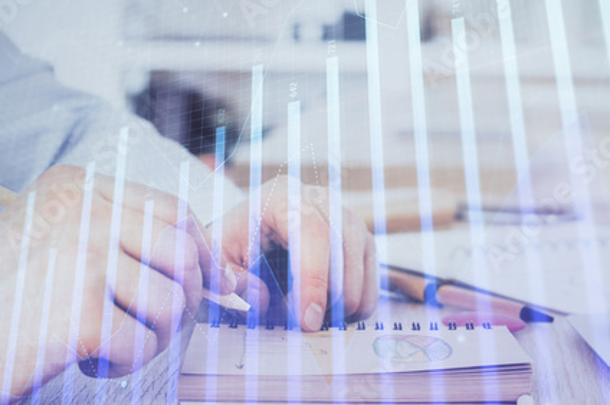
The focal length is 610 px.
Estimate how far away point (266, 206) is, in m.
0.356
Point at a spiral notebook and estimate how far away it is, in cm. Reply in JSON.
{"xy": [354, 365], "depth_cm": 29.9}
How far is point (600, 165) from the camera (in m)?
0.371
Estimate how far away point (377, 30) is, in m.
0.362
